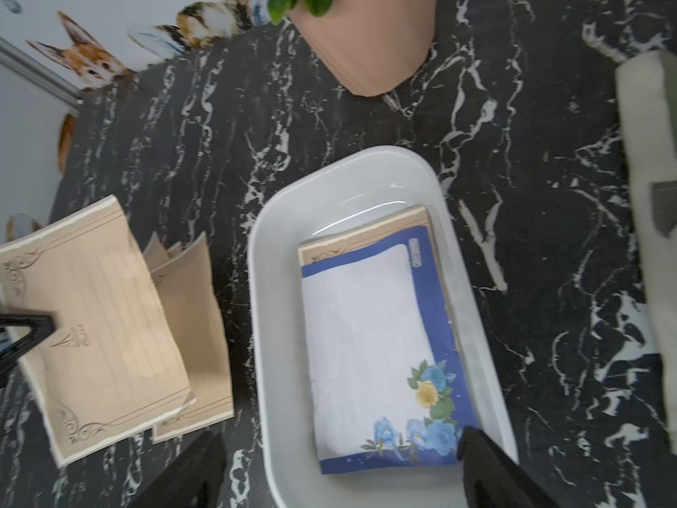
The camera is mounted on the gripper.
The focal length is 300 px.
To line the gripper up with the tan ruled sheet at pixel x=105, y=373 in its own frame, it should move 21 cm to the left and 10 cm down.
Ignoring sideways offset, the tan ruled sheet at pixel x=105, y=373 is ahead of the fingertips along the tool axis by 13 cm.
